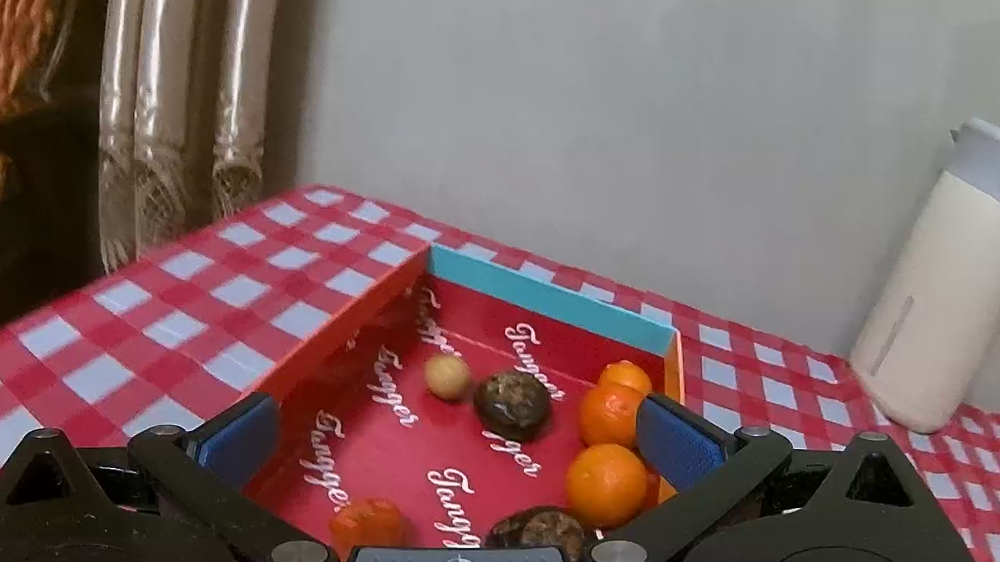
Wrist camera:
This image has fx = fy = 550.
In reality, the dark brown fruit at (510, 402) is 1.6 in wide.
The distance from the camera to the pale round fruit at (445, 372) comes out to 11.4 in.
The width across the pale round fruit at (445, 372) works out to 1.0 in.
